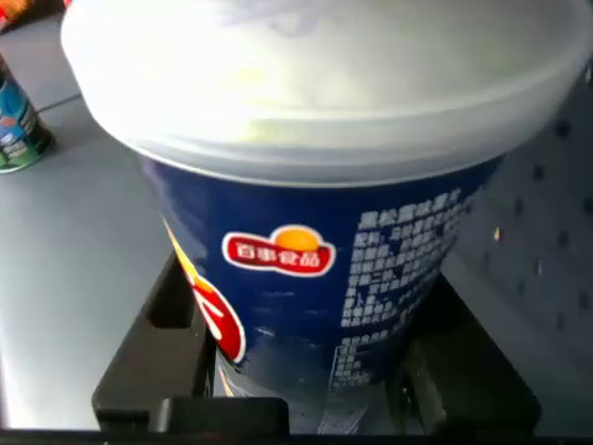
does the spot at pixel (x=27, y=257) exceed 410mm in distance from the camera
No
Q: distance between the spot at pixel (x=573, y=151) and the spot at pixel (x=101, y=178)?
Close to 318mm.
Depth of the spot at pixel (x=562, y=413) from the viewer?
That's 217mm.
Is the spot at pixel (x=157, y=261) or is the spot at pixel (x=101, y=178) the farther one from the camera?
the spot at pixel (x=101, y=178)
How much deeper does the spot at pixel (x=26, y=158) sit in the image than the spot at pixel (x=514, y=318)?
90mm behind.
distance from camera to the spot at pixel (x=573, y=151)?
It's roughly 195mm from the lens.
